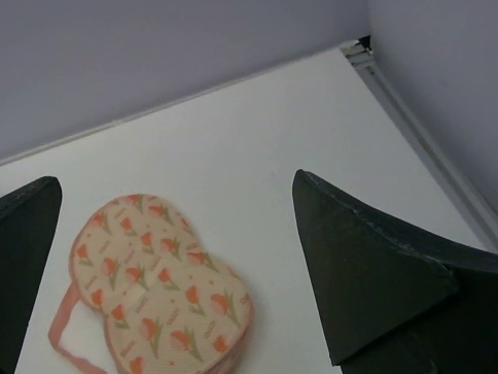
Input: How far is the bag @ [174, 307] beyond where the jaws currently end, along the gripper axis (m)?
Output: 0.08 metres or so.
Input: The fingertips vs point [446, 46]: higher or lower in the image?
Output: The fingertips are lower in the image.
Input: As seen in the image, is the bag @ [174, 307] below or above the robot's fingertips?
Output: The bag @ [174, 307] appears below the robot's fingertips in the image.
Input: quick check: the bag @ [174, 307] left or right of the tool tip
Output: For the bag @ [174, 307], it's left.
